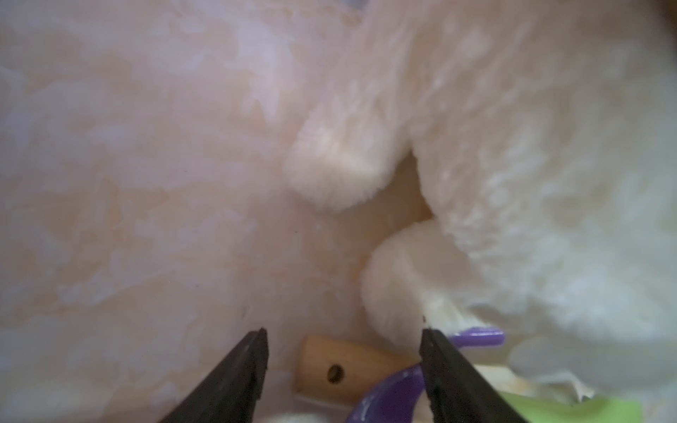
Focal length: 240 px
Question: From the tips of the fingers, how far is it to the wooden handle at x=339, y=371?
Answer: 16 millimeters.

